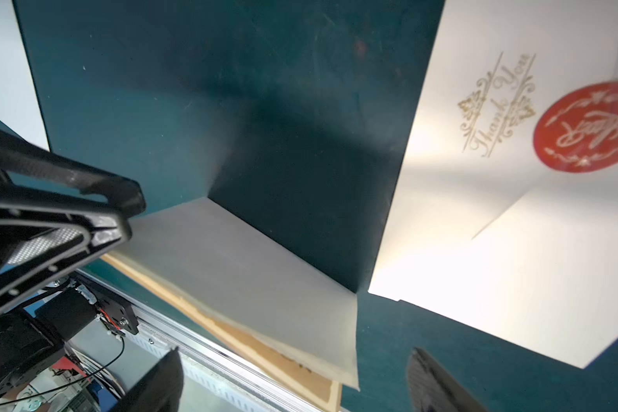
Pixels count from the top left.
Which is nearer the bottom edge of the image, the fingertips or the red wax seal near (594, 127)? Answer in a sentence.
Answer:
The fingertips are closer to the bottom edge than the red wax seal near (594, 127).
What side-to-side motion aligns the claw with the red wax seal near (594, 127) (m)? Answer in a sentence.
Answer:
The lateral offset of the red wax seal near (594, 127) from the gripper fingertips is 0.109 m to the right.
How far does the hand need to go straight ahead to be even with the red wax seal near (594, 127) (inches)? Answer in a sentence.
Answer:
The approach depth from the fingertips to the red wax seal near (594, 127) is about 1.4 in.
